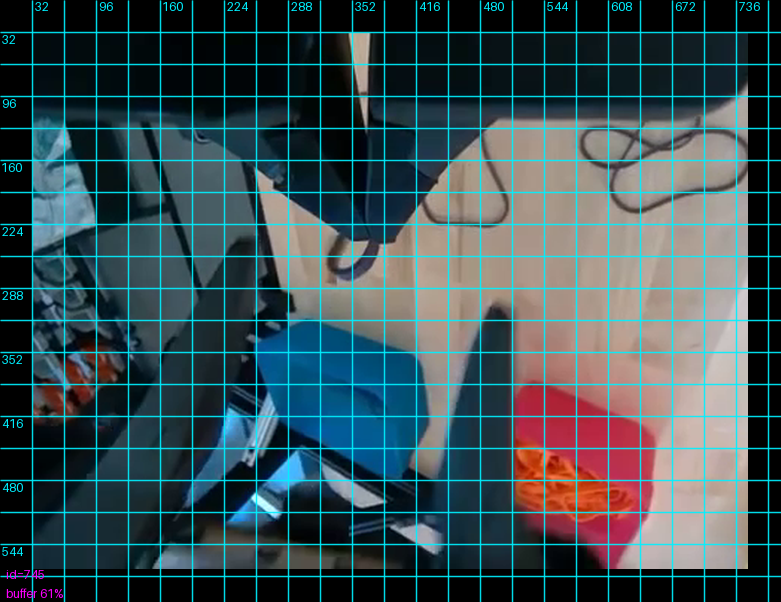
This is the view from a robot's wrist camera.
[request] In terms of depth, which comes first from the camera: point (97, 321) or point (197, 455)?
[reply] point (197, 455)
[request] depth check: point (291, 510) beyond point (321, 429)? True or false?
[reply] false
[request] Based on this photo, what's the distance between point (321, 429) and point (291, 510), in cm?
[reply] about 44 centimetres
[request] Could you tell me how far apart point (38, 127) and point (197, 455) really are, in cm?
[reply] about 230 centimetres
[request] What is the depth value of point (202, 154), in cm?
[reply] about 191 centimetres
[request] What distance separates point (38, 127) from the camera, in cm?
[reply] about 189 centimetres
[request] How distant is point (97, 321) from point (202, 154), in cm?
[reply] about 193 centimetres
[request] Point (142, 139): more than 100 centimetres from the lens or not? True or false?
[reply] true
